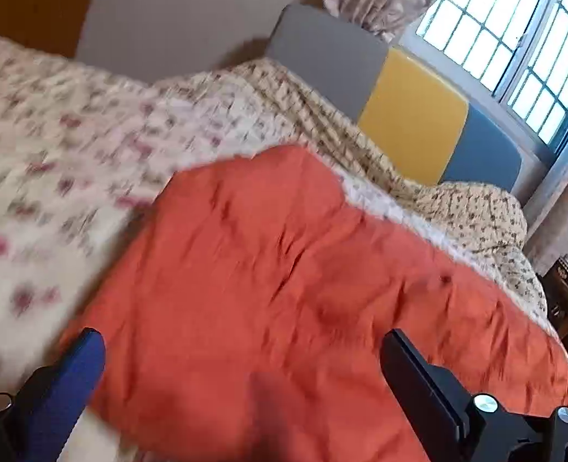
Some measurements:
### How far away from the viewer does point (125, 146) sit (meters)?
Roughly 0.314 m from the viewpoint.

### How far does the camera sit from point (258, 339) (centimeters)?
About 17.1 cm from the camera.

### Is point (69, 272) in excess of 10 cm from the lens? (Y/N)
Y.

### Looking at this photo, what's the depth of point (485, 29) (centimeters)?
126.8 cm from the camera.

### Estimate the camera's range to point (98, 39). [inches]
49.8 in.

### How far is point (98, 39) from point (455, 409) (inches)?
Straight line: 71.0 in.

